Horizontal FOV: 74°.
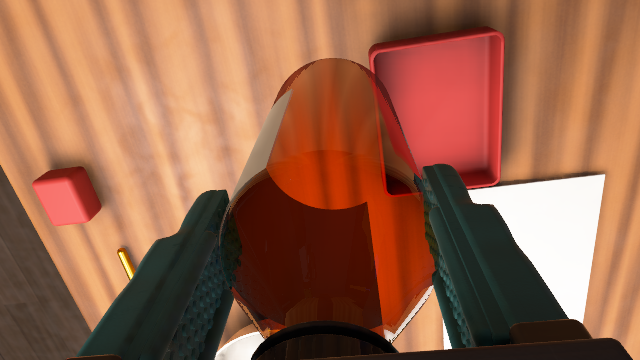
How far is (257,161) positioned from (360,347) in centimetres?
6.9

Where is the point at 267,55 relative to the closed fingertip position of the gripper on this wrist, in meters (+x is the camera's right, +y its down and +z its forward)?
(-0.047, -0.116, 0.206)

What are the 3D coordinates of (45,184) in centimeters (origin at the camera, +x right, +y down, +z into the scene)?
(-25.1, 0.4, 39.2)

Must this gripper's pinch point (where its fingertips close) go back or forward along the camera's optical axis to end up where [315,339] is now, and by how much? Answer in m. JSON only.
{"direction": "back", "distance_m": 0.070}

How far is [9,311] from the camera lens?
154.0 cm

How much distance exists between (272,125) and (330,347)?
0.323ft

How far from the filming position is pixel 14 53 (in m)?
0.368

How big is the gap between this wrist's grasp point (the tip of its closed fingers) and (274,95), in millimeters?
241

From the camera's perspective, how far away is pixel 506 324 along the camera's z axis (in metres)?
0.078

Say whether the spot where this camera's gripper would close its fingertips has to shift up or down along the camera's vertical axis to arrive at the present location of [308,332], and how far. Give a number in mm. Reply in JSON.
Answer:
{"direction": "down", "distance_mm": 19}

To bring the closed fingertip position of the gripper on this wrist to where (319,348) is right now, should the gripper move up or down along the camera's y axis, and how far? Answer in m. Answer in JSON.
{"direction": "down", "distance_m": 0.021}

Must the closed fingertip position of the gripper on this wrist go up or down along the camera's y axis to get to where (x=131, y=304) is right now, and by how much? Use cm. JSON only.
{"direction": "down", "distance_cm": 1.7}

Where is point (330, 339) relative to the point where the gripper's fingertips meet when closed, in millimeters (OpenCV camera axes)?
(-1, 19, -71)

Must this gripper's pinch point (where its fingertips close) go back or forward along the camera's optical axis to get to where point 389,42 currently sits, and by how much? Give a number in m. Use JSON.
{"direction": "forward", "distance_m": 0.187}

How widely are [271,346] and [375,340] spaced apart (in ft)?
0.071

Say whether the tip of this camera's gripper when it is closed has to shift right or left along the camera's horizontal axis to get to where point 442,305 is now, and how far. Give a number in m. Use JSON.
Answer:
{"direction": "right", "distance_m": 0.031}

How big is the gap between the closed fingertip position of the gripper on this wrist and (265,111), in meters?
0.245

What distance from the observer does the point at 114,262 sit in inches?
18.41

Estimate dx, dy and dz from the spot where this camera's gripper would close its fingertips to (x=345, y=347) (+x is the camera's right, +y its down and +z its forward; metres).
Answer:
(0.002, 0.020, -0.072)

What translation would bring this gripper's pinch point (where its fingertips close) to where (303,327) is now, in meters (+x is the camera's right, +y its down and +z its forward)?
(-0.006, 0.018, -0.066)
